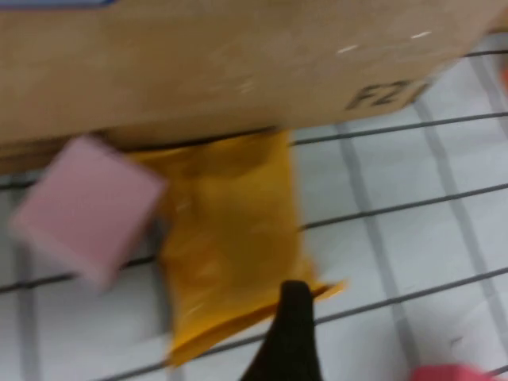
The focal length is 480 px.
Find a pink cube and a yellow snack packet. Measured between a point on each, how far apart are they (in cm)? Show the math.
Pink cube: pixel (85, 214), depth ≈ 16.0 cm
Yellow snack packet: pixel (232, 248), depth ≈ 17.4 cm
Difference in the image plane ≈ 5.0 cm
Depth difference = 17.4 - 16.0 = 1.4 cm
Distance = sqrt(difference in the image plane^2 + depth difference^2) = sqrt(5.0^2 + 1.4^2) = 5.2 cm
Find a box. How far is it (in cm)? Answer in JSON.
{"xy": [147, 73], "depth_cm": 14.8}
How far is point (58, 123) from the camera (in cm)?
16.3
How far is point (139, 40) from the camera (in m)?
0.133
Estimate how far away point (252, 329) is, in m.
0.194
